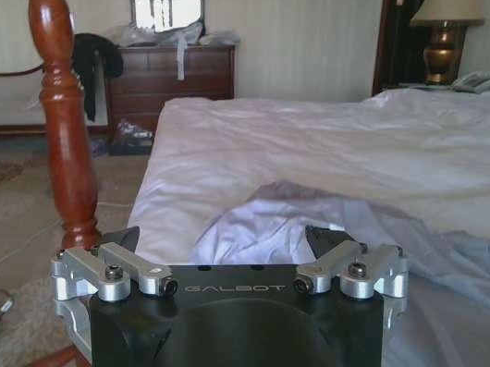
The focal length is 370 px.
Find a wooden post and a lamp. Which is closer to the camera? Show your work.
Wooden post: pixel (61, 96), depth ≈ 72.1 cm
Lamp: pixel (452, 6), depth ≈ 233.8 cm
Depths: 72.1 < 233.8
Answer: wooden post
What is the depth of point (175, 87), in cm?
330.6
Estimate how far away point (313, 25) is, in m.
3.719
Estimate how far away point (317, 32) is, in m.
3.742
